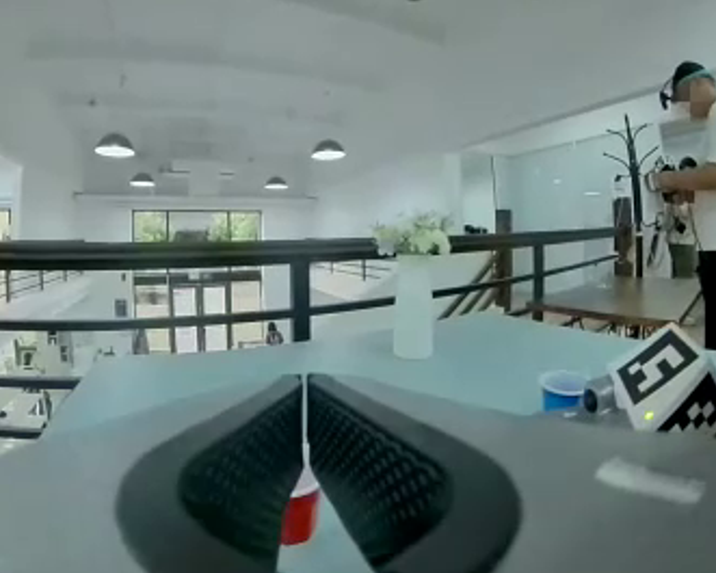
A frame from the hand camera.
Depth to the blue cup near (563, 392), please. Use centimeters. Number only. 43
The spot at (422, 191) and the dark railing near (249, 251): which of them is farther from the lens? spot at (422, 191)
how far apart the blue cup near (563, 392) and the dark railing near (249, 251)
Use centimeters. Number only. 83
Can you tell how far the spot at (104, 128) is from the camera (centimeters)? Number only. 429
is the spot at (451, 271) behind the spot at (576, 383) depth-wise yes
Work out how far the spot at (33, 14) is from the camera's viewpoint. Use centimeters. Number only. 168
